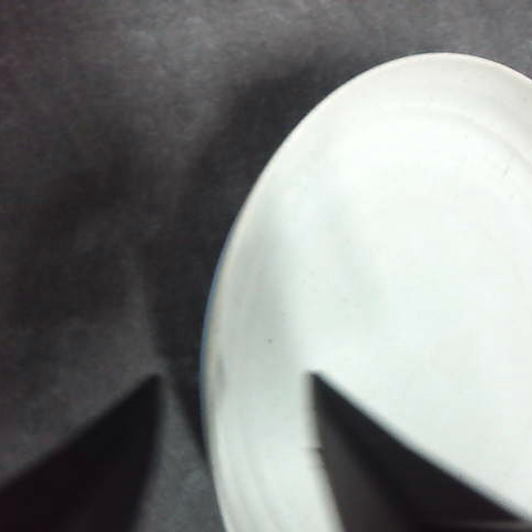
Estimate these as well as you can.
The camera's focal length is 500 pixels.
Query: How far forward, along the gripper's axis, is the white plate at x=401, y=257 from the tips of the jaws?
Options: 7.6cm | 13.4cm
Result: 7.6cm
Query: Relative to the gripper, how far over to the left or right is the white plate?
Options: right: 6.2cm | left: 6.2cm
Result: right: 6.2cm
